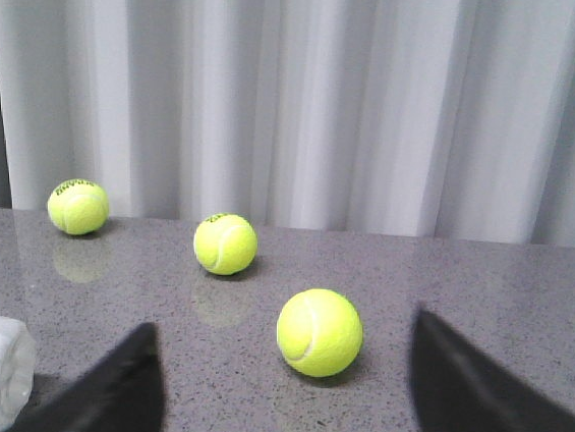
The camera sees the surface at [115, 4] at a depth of 585 mm.
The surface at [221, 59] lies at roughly 615 mm from the camera.
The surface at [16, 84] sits 622 mm from the camera.
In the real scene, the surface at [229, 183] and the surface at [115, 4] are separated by 254 mm, point to point.
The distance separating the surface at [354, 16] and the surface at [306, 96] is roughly 109 mm.
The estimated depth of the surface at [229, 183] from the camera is 677 mm.
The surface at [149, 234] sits 630 mm from the camera.
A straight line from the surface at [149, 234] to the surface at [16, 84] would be 249 mm long.
